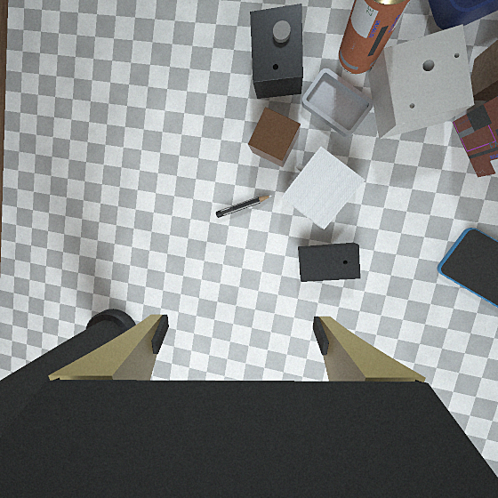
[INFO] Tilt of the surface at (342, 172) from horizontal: 0 deg
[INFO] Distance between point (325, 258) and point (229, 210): 6.3 inches
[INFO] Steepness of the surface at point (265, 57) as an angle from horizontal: 0 deg
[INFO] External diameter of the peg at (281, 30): 0.8 inches
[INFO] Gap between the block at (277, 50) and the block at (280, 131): 1.2 inches
